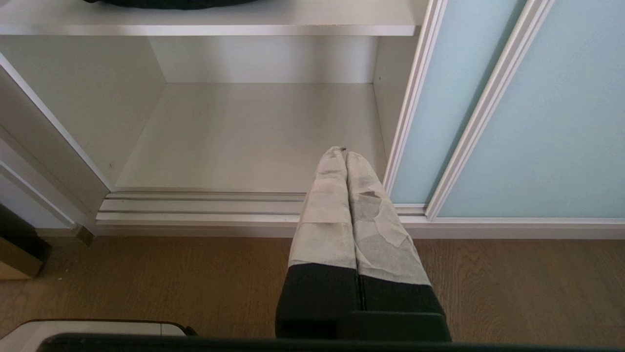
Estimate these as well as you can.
* **distance to the surface at <409, 153> minus distance to the door at <531, 121> (centimetres):** 10.3
* **true distance the door at <531, 121> to the surface at <433, 81> (centimetres):** 20.3
* **real distance the surface at <408, 151> to the surface at <493, 122> (centimetres):** 15.8
* **nearest pick (the surface at <195, 192>, the surface at <493, 122>):** surface at <493, 122>
* **camera-to-surface at <433, 81> distance (centimetres):** 48.2
* **camera range to the surface at <408, 151> (centimetres):** 63.0
